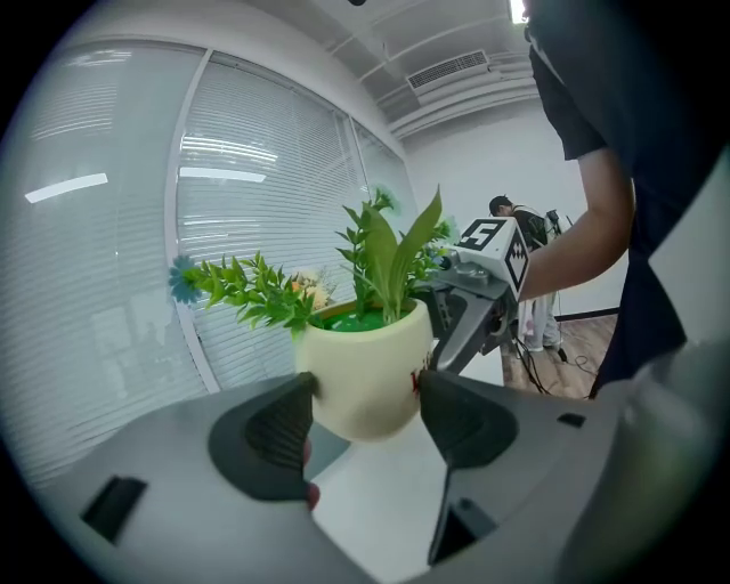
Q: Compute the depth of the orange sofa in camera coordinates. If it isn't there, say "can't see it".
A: can't see it
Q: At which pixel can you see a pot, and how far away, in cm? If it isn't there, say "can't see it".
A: (366, 371), 8 centimetres
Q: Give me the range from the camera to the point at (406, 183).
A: 184 centimetres, roughly.
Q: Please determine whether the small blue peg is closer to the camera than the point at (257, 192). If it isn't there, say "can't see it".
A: can't see it
